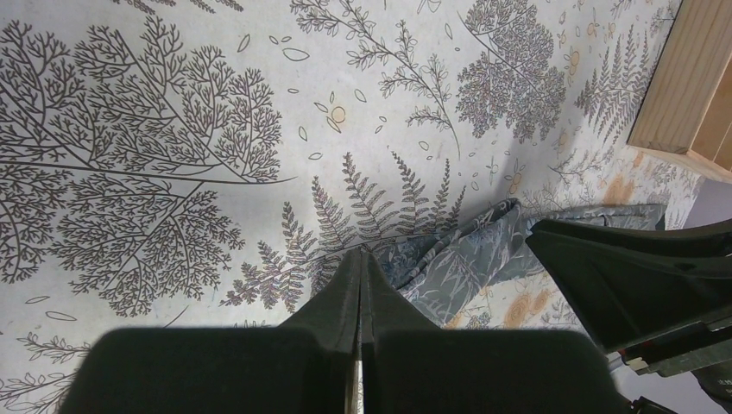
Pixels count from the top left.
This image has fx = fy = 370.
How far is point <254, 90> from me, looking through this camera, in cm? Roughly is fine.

14 centimeters.

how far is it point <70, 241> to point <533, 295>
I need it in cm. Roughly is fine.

36 centimeters

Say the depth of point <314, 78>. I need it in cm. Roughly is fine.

Estimated at 16 centimeters.

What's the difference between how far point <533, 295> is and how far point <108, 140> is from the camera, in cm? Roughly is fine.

My estimate is 24 centimeters.

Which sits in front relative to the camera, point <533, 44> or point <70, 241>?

Point <70, 241> is closest.

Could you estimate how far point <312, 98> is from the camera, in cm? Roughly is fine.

Approximately 16 centimeters.

